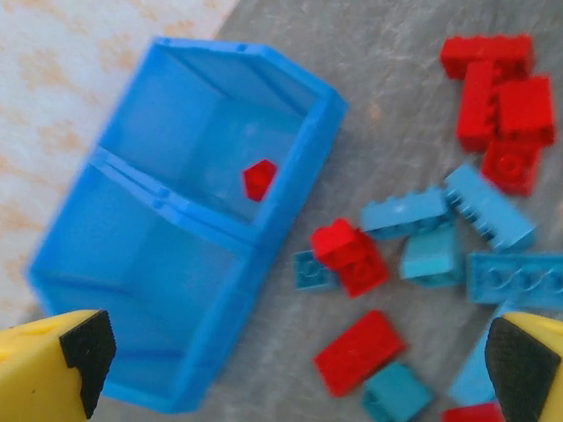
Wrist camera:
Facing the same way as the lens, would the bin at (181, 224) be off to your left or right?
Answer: left
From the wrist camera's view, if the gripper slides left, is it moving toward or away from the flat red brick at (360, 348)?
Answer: away from
